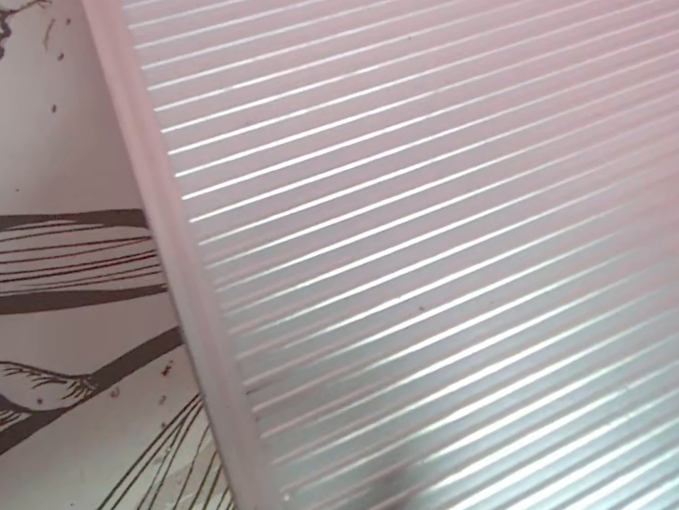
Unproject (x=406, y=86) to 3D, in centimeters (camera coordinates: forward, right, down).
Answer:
(14.6, 1.6, -3.8)

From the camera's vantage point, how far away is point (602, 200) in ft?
0.474

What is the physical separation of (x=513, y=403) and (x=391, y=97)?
0.070m

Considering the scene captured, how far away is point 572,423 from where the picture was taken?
134 mm

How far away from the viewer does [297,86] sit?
0.474ft

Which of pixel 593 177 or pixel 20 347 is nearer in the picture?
pixel 593 177

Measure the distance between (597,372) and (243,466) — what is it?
0.077 m

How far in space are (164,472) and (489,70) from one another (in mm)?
136

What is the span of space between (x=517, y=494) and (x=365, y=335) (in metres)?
0.044

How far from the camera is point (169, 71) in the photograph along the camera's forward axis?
143mm

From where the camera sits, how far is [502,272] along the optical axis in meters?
0.139

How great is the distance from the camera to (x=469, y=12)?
15.2 centimetres

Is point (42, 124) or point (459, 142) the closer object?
point (459, 142)

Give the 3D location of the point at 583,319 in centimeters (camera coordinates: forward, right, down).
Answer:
(13.8, 5.6, 1.4)

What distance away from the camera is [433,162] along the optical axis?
0.469ft

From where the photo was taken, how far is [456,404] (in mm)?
133

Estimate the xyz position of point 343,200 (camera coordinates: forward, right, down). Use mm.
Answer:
(140, 2, -12)

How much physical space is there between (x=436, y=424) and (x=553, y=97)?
0.079 m

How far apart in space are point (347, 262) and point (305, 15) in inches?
2.24

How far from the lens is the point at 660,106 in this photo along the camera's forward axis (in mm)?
151

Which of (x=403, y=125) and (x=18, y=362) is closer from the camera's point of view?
(x=403, y=125)
